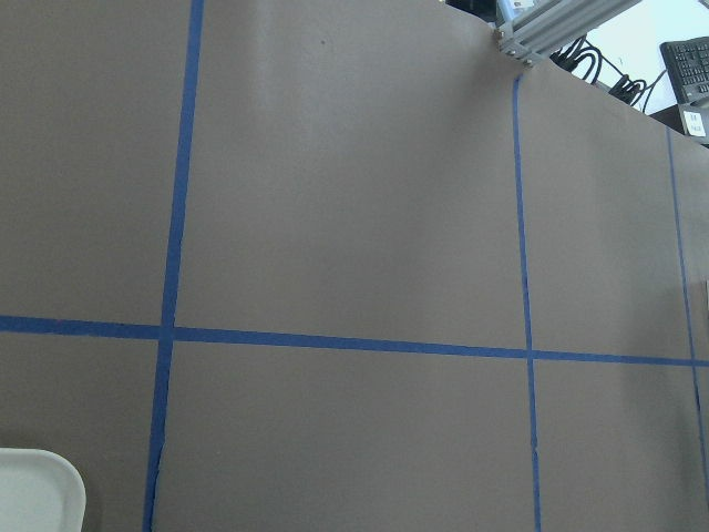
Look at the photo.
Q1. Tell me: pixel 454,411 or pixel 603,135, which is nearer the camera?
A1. pixel 454,411

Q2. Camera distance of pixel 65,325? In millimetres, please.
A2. 335

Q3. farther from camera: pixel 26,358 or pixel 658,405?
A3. pixel 658,405

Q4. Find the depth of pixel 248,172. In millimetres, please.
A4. 426

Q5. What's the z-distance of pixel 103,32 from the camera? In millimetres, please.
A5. 378

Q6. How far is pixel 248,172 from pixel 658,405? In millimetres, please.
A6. 651

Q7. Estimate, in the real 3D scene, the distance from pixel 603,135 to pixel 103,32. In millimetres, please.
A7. 665

